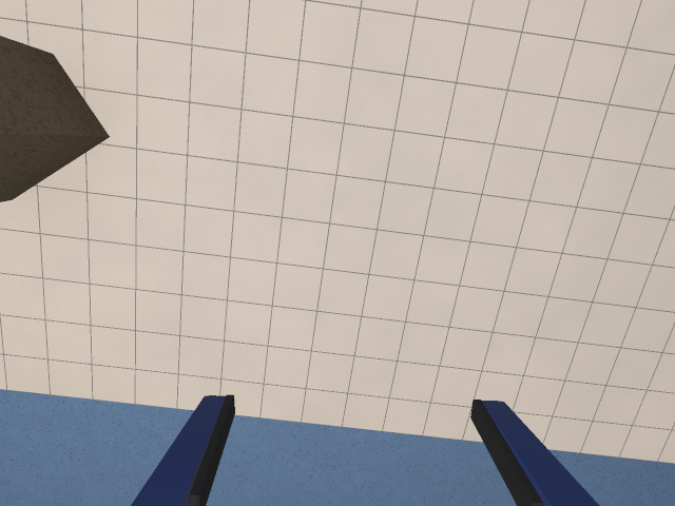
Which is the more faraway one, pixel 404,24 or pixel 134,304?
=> Pixel 134,304
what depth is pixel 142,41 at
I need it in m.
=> Approximately 0.185 metres
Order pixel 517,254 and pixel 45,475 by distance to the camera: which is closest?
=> Pixel 517,254
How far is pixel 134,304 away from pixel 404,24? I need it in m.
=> Approximately 0.209 metres
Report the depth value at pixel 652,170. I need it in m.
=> Approximately 0.218 metres
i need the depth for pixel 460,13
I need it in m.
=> Approximately 0.191 metres
